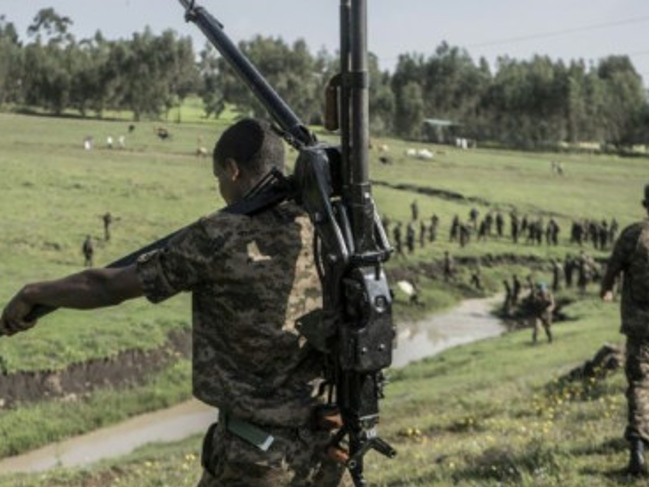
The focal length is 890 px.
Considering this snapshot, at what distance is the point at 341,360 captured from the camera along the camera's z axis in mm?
4622

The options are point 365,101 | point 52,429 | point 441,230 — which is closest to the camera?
point 365,101

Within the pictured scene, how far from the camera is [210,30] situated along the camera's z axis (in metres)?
6.14

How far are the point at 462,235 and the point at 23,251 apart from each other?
28.7m

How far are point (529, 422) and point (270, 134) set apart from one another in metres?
12.0

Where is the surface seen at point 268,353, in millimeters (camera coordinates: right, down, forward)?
(-304, 594, 4806)

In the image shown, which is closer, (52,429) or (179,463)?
(179,463)

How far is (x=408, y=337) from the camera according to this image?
138 feet

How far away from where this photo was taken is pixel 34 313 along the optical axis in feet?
16.3

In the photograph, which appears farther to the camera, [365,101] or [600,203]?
[600,203]

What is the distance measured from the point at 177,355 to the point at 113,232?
60.7 feet

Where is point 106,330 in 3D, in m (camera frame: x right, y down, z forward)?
(-8.05, 3.24, 32.26)

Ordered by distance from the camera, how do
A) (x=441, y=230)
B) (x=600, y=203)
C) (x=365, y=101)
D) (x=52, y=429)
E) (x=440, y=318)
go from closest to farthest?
(x=365, y=101) < (x=52, y=429) < (x=440, y=318) < (x=441, y=230) < (x=600, y=203)

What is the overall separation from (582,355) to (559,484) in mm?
19351

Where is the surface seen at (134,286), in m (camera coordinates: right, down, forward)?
(-1.02, 0.23, 4.71)

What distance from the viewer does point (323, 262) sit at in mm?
4910

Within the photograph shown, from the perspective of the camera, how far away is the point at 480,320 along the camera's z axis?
45785 millimetres

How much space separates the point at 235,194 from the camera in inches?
199

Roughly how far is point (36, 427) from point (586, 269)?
3486cm

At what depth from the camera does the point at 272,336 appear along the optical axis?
15.7 ft

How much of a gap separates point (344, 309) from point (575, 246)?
6317cm

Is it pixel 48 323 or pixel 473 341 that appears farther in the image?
pixel 473 341

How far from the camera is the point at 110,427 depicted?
26678mm
